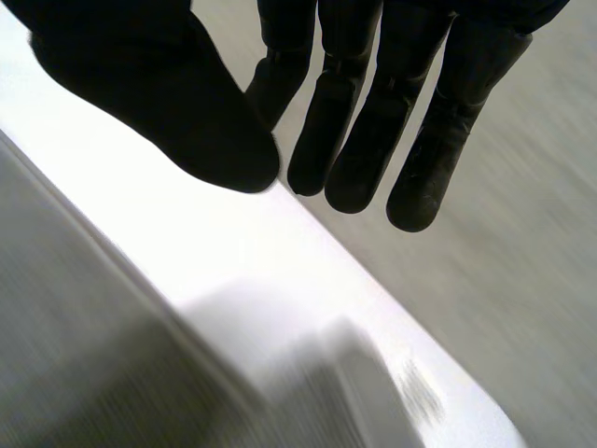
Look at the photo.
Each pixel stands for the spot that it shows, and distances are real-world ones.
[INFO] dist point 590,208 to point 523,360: 23.9 cm
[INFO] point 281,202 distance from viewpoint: 58.2 cm
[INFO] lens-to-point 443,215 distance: 55.8 cm
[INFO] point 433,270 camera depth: 57.6 cm
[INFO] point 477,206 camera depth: 53.7 cm
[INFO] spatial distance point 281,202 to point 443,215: 25.0 cm
